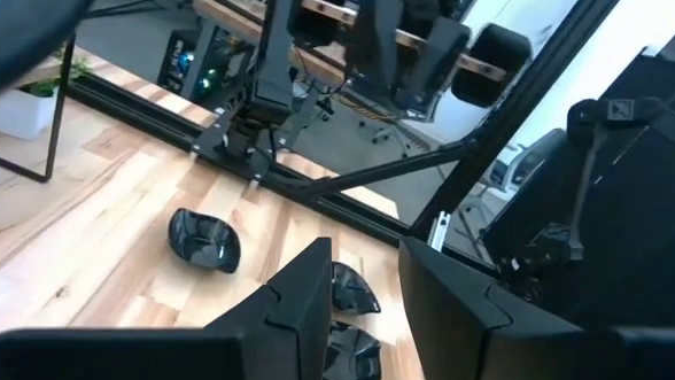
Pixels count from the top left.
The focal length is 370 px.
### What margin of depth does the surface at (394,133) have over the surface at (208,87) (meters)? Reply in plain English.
In this image, the surface at (394,133) is behind the surface at (208,87) by roughly 1.79 meters.

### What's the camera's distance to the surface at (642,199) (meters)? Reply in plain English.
Relative to the camera, the surface at (642,199) sits at a depth of 1.93 meters.

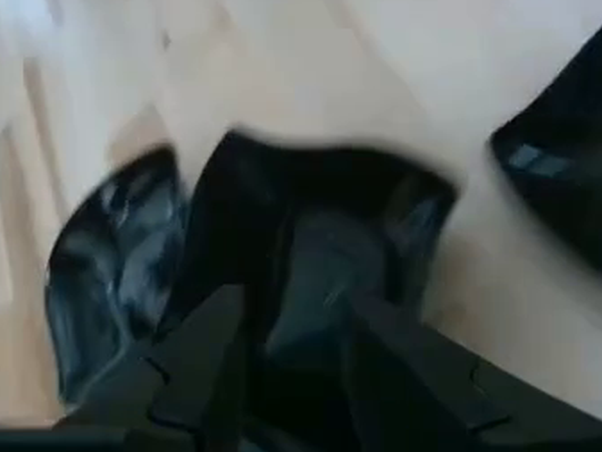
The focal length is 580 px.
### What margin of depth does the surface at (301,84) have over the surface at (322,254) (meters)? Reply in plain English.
In this image, the surface at (301,84) is behind the surface at (322,254) by roughly 0.06 meters.

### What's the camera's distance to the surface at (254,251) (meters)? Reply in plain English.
Relative to the camera, the surface at (254,251) sits at a depth of 0.18 meters.

